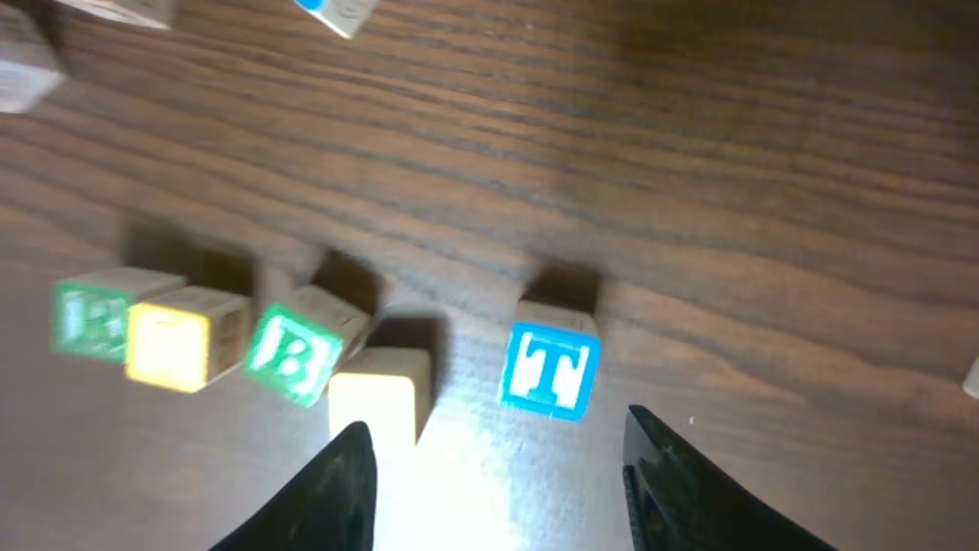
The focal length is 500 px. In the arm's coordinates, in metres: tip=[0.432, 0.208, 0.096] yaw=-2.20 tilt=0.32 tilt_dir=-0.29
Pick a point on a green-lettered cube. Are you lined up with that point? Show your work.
Green-lettered cube: pixel (97, 296)
Where the gripper would land: (509, 349)
Error right in the image ~ -0.153 m
Error up in the image ~ 0.015 m
Image right, in the arm's axes = (cos(yaw), sin(yaw)) = (cos(-2.20), sin(-2.20)) = (-0.589, -0.808)
Image up, in the arm's axes = (-sin(yaw), cos(yaw)) = (0.808, -0.589)
Move = error right * image right + error up * image up = -0.153 * (-0.589, -0.808) + 0.015 * (0.808, -0.589) = (0.102, 0.115) m
Target = tip + move = (0.432, 0.208) + (0.102, 0.115) = (0.534, 0.323) m
Distance to move = sqrt(0.102**2 + 0.115**2) = 0.154 m
Lined up (within 0.02 m)? 0.154 >= 0.02, so no
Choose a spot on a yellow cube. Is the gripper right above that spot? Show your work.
Yellow cube: pixel (191, 322)
Where the gripper would land: (509, 349)
Error right in the image ~ -0.114 m
Error up in the image ~ 0.006 m
Image right, in the arm's axes = (cos(yaw), sin(yaw)) = (cos(-2.20), sin(-2.20)) = (-0.589, -0.808)
Image up, in the arm's axes = (-sin(yaw), cos(yaw)) = (0.808, -0.589)
Move = error right * image right + error up * image up = -0.114 * (-0.589, -0.808) + 0.006 * (0.808, -0.589) = (0.072, 0.089) m
Target = tip + move = (0.432, 0.208) + (0.072, 0.089) = (0.504, 0.297) m
Distance to move = sqrt(0.072**2 + 0.089**2) = 0.114 m
Lined up (within 0.02 m)? 0.114 >= 0.02, so no
